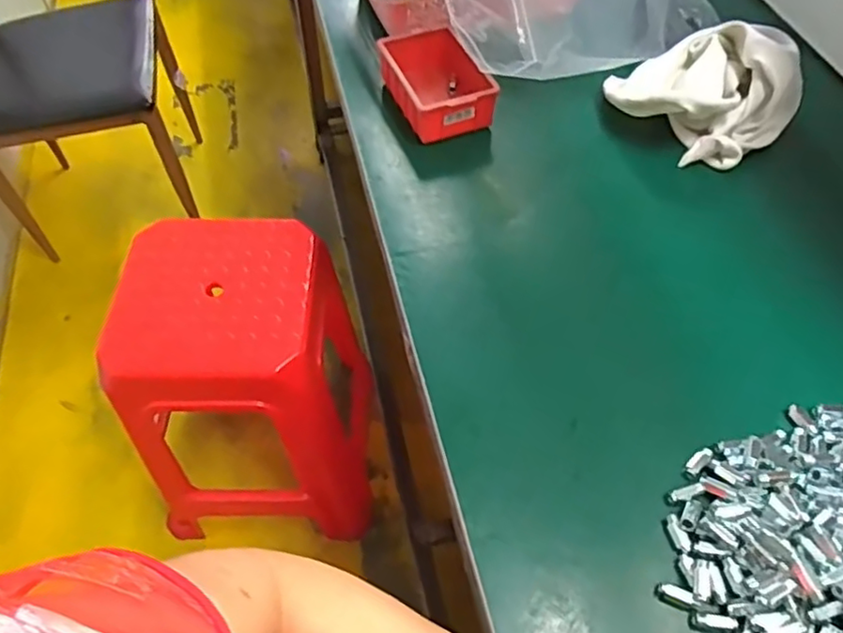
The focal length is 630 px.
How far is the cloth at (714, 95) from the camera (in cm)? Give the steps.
Opposite edges: (627, 114), (786, 34)
Actual size ≈ 20.1 cm
Size in the image = sqrt((786 - 627)^2 + (114 - 34)^2) = 178 px
Distance = focal length * actual size / size in the image = 630 * 20.1 / 178 = 71.1 cm
